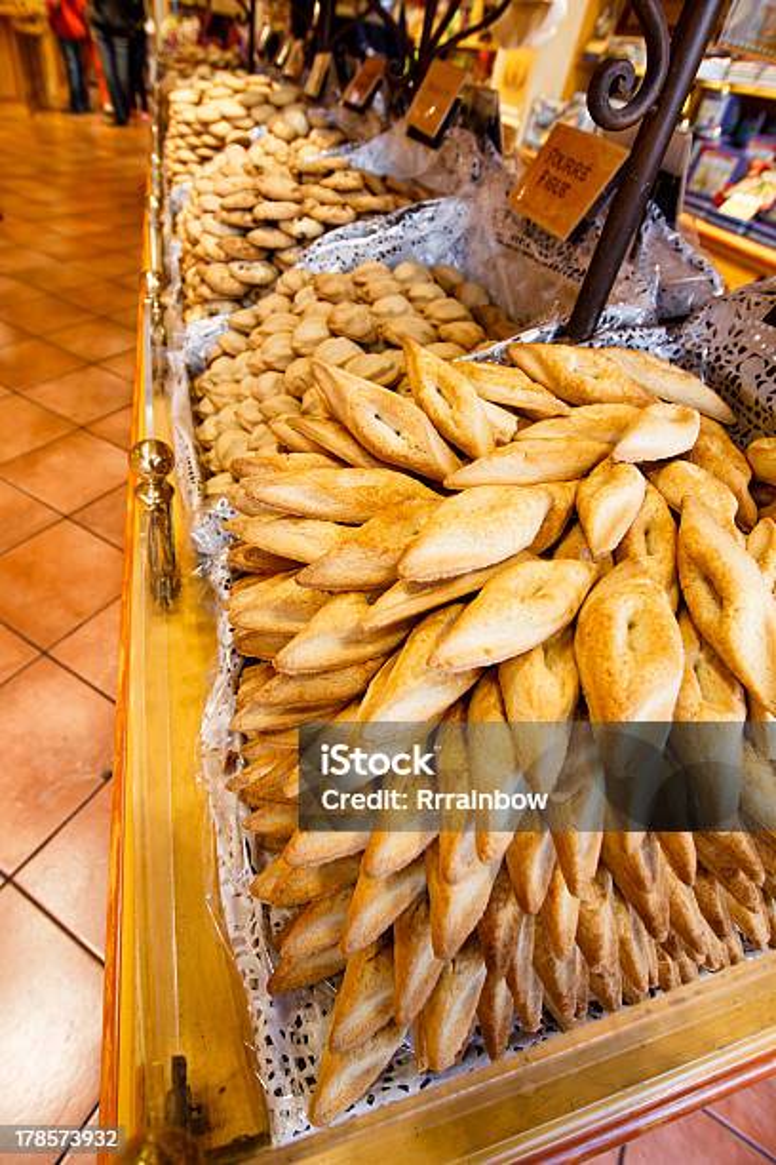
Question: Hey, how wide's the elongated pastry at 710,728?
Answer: 3.1 cm

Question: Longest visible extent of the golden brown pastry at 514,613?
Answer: 8.3 cm

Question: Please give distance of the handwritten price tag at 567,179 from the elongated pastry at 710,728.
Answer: 54.0 cm

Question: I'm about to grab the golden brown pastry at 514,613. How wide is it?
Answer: 3.5 cm

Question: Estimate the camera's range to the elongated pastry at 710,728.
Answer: 33.3 cm

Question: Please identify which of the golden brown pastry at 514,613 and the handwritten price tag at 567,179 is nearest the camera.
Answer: the golden brown pastry

